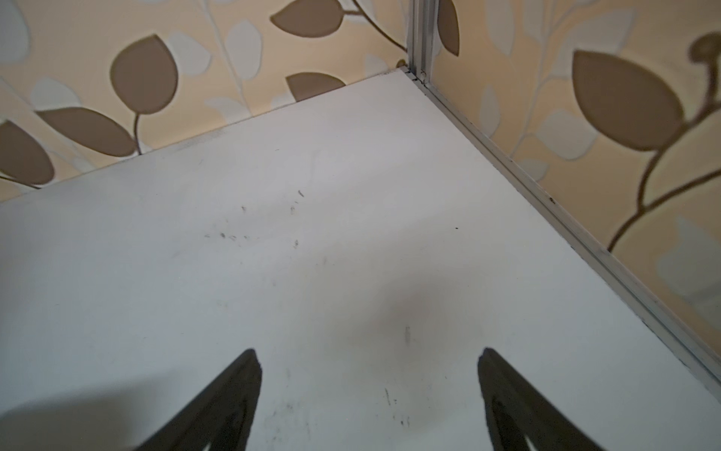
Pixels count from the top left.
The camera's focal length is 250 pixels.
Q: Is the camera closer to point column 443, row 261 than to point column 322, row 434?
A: No.
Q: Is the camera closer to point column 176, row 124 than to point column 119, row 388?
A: No.
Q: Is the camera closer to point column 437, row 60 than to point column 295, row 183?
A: No.
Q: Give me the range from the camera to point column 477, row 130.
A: Around 413 mm.
